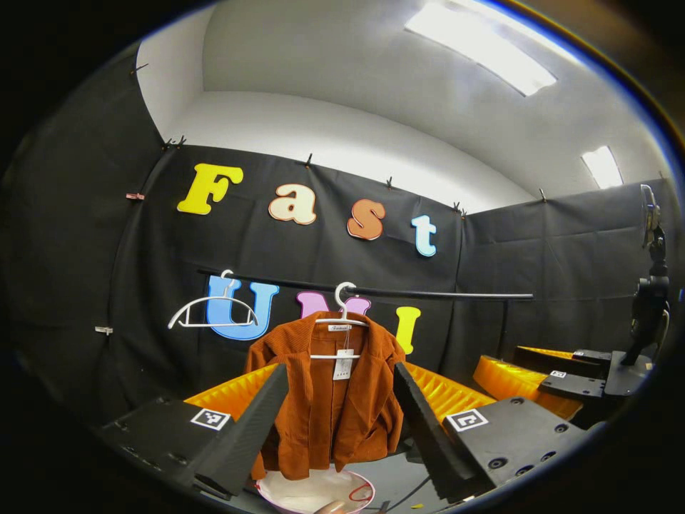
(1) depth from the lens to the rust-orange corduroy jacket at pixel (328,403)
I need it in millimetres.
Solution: About 453 millimetres.
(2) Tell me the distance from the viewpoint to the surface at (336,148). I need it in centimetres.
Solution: 177.7 centimetres, roughly.
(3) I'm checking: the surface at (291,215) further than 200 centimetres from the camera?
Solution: No
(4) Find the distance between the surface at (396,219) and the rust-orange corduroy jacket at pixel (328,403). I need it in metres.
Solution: The distance is about 1.071 metres.
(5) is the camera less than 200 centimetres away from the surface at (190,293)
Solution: Yes
